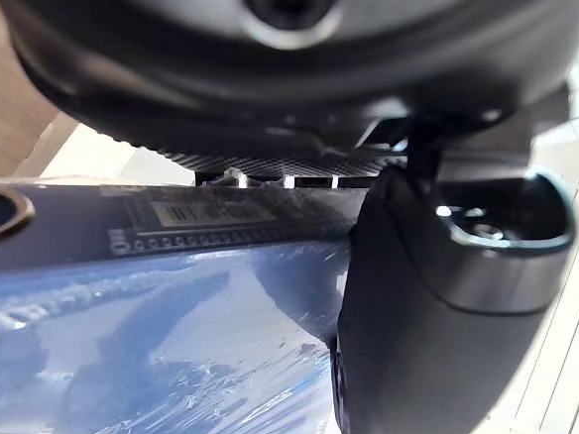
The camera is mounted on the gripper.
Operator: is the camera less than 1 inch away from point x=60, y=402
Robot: No
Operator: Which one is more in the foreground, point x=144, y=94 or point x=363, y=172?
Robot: Point x=144, y=94
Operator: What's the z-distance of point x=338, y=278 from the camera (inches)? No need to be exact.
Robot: 3 inches
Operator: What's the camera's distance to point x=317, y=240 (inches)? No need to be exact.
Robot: 3 inches
